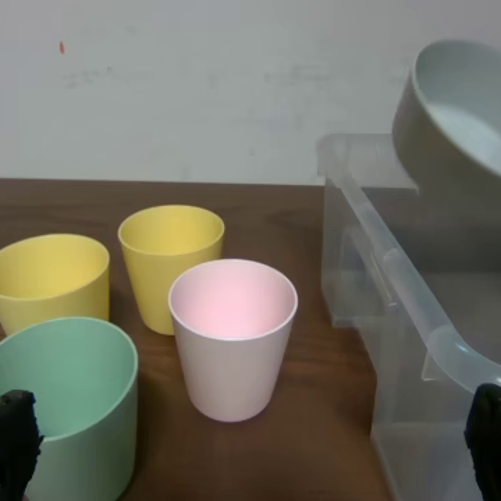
For the mint cup at column 68, row 361 to switch to the other side of the gripper, must it move right or left in the camera's view?
right
Which way would a fan aimed from the mint cup at column 68, row 361 at the pink cup at column 233, row 294 push the air, right or left as seen by the camera?
right
